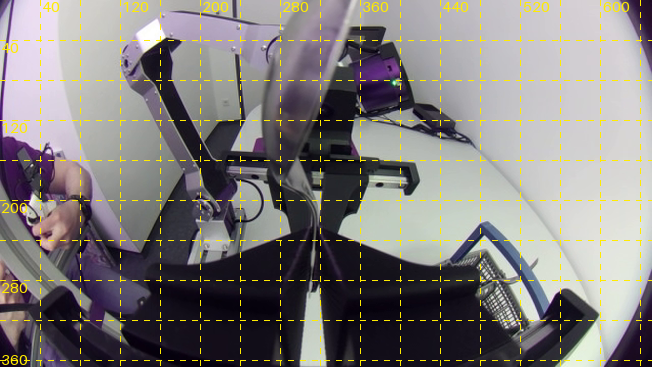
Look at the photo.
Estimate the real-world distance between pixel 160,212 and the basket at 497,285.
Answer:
about 74.6 inches
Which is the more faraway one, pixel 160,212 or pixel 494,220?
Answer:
pixel 160,212
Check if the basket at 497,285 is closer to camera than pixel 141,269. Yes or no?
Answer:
yes
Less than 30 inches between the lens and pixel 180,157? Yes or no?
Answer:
yes
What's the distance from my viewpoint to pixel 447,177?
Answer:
about 25.9 inches
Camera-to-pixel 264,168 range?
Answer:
about 6.9 inches
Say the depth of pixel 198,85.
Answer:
about 82.5 inches
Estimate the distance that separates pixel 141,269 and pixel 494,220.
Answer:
about 68.3 inches
